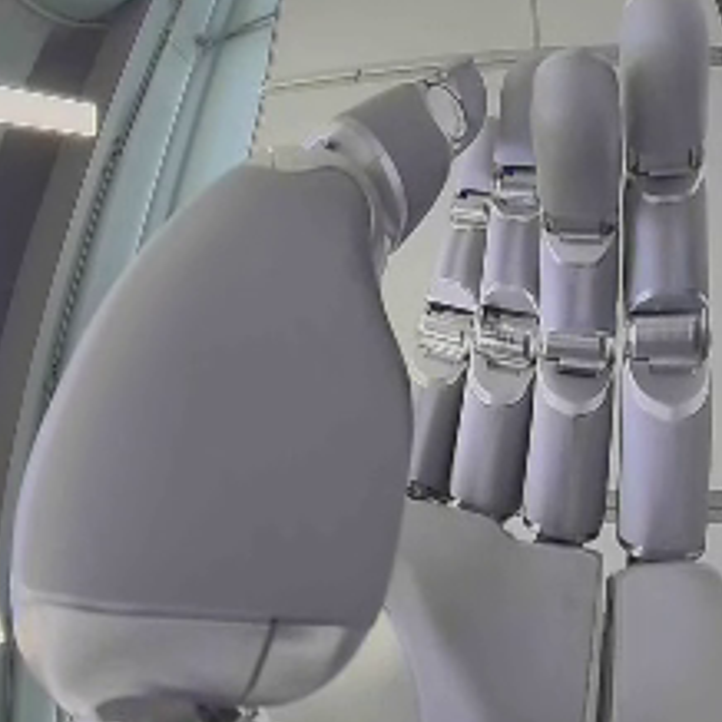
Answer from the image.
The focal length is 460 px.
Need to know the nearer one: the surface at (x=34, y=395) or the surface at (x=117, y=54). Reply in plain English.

The surface at (x=34, y=395), by the look of it.

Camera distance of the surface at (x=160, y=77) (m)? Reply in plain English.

Close to 1.71 meters.

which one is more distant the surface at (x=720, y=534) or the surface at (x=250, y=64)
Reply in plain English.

That's the surface at (x=250, y=64).

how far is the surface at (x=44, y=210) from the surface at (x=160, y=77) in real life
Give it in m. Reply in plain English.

About 0.71 meters apart.

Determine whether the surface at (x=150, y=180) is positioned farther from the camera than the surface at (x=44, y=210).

Yep

